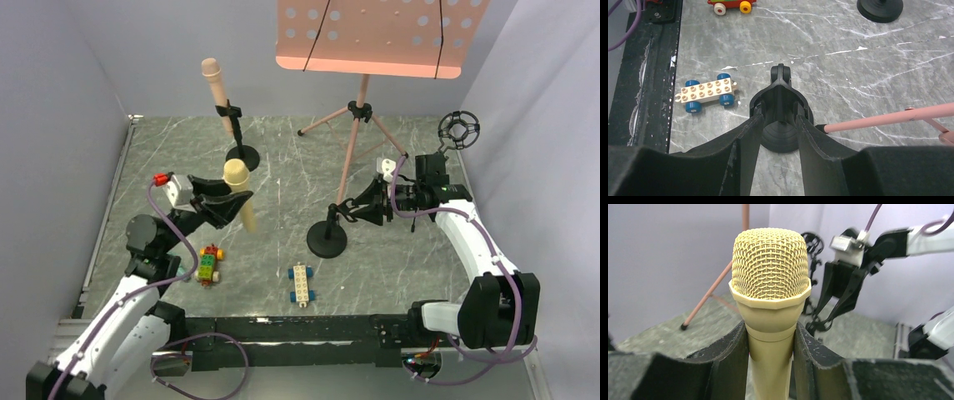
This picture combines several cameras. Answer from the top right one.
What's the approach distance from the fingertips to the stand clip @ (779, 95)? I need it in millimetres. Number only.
23

